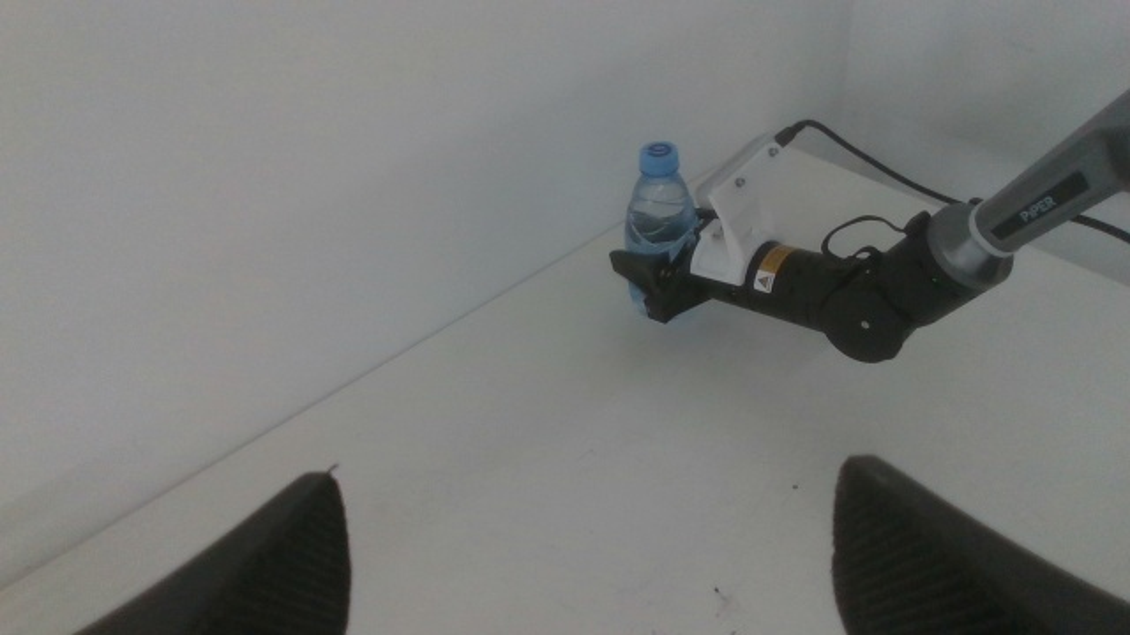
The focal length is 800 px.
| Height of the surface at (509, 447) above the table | 0 millimetres |
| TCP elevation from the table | 402 millimetres |
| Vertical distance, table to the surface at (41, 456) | 98 millimetres |
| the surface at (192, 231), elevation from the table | 210 millimetres |
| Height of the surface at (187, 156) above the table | 262 millimetres |
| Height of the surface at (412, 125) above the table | 211 millimetres |
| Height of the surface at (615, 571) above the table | 0 millimetres |
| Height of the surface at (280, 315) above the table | 107 millimetres |
